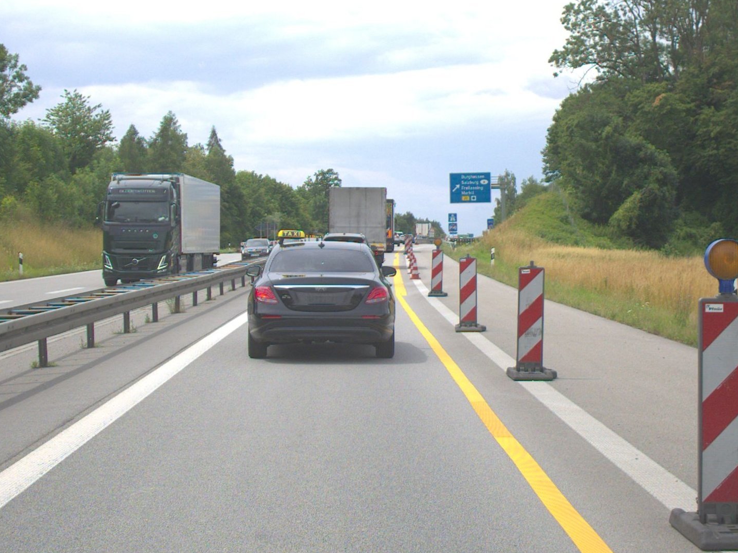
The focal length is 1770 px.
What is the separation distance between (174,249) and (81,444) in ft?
162

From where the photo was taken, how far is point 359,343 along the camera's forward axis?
67.7 ft

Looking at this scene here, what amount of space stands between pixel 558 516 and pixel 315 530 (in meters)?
1.43

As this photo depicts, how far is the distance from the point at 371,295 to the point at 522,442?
292 inches

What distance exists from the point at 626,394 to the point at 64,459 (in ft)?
22.6

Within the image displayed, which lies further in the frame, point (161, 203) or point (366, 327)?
point (161, 203)

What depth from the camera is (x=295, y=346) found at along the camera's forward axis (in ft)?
68.5

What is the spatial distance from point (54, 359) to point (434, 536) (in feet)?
46.3

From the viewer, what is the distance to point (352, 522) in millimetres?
9519

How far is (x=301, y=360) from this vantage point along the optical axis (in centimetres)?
2182

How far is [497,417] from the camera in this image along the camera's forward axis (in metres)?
15.0

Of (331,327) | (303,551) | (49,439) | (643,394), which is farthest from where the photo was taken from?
(331,327)

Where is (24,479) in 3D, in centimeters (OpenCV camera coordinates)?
(-215, 126, 1104)

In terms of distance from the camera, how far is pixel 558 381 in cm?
1897

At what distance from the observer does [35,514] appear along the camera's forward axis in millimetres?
9681

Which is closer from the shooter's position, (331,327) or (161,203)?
(331,327)

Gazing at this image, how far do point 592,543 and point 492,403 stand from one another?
735 cm

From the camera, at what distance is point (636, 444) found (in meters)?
13.1

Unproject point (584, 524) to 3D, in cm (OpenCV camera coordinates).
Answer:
(114, 131, 941)

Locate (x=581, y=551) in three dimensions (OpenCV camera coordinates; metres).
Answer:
(1.04, 1.34, 8.73)

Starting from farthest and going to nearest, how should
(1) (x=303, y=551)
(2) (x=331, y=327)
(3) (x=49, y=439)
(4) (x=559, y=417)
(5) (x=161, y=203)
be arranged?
(5) (x=161, y=203), (2) (x=331, y=327), (4) (x=559, y=417), (3) (x=49, y=439), (1) (x=303, y=551)

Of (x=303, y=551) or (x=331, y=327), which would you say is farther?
(x=331, y=327)

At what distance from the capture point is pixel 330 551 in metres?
8.59
